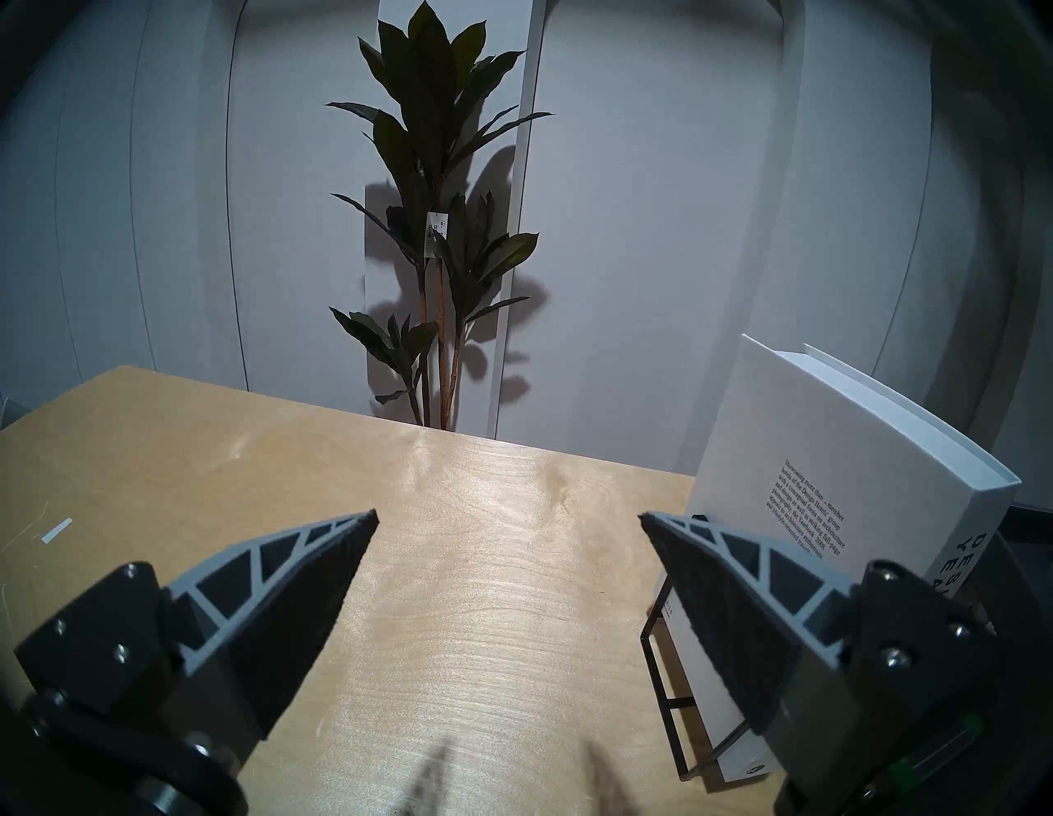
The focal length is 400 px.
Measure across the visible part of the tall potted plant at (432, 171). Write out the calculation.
Real size ≈ 99.8 cm
Opposite edges: (409, 399), (447, 35)
Apparent size = sqrt((447 - 409)^2 + (399 - 35)^2) = 366 px
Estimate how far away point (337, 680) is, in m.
0.26
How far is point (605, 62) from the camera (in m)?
1.13
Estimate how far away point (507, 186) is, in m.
1.17
